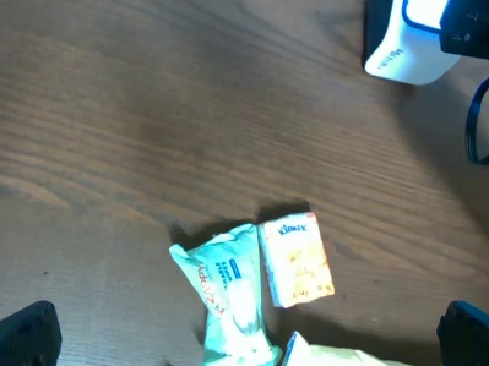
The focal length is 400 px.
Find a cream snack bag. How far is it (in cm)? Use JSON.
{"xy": [295, 257], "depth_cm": 33.7}
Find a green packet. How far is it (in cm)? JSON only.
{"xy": [219, 265], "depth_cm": 31.6}
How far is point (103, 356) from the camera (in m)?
0.313
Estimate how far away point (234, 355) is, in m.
0.301
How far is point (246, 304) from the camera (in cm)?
31.3
